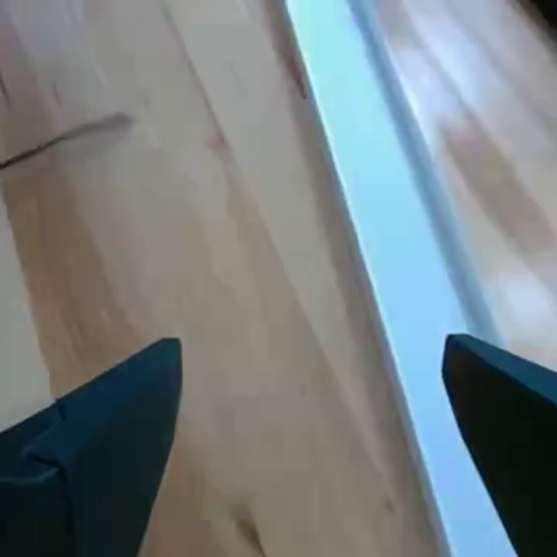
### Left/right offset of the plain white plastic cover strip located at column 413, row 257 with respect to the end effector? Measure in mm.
45 to the right

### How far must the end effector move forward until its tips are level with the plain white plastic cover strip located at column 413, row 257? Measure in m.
0.111

